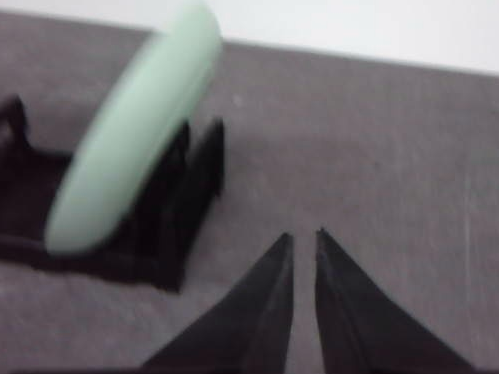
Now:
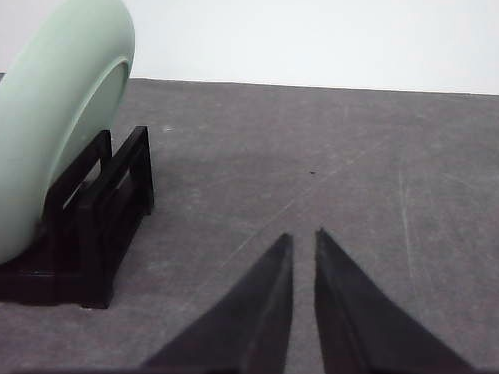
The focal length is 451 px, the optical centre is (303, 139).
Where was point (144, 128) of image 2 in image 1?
[220, 119]
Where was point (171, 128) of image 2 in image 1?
[243, 100]
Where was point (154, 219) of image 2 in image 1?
[223, 203]
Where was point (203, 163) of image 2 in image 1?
[271, 144]
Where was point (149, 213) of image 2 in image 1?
[219, 195]
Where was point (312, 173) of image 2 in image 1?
[376, 165]
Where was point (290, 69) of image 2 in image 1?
[364, 41]
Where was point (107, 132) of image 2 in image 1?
[186, 120]
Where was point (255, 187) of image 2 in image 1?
[319, 176]
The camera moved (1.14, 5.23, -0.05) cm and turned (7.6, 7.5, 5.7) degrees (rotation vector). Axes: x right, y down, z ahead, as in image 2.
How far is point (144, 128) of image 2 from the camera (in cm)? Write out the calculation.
Same point in image 1: (220, 119)
Lens distortion: small
Without the rotation = (220, 119) rotated by (-7.6, -7.5, -5.7) degrees = (158, 191)
Disparity in y = 191 − 128 = 63 px
Pixels from centre = 191 − 139 = 52 px
Depth = (focal length × move down − pixels from centre × move ahead) ÷ disparity = (451 × 5.23 − 52 × (-0.05)) ÷ 63 = (2358.73 − (-2.6)) ÷ 63 = 2361.33 ÷ 63 = 37.5 cm
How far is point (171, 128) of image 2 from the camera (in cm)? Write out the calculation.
Same point in image 1: (243, 100)
Lens distortion: small
Without the rotation = (243, 100) rotated by (-7.6, -7.5, -5.7) degrees = (181, 169)
Disparity in y = 169 − 128 = 41 px
Pixels from centre = 169 − 139 = 30 px
Depth = (focal length × move down − pixels from centre × move ahead) ÷ disparity = (451 × 5.23 − 30 × (-0.05)) ÷ 41 = (2358.73 − (-1.5)) ÷ 41 = 2360.23 ÷ 41 = 57.6 cm
